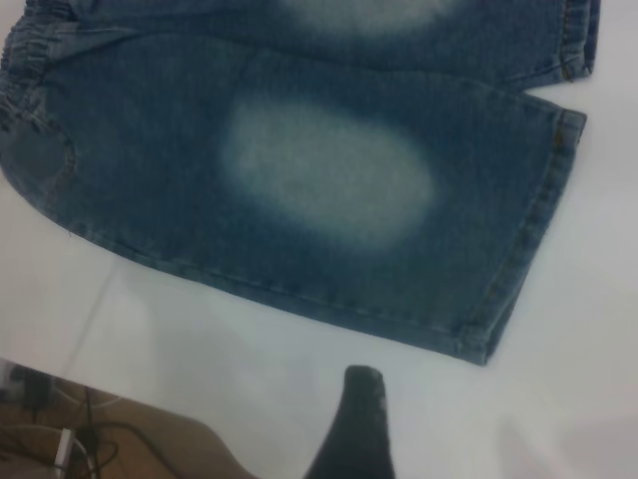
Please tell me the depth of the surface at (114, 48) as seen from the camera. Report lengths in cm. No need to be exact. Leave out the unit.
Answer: 57
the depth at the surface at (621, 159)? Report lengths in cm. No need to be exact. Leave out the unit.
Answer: 43
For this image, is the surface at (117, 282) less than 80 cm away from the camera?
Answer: yes
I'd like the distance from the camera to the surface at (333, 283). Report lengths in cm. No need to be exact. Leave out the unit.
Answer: 46
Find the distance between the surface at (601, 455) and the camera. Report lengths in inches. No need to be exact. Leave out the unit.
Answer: 15
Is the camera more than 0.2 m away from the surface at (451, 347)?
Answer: yes
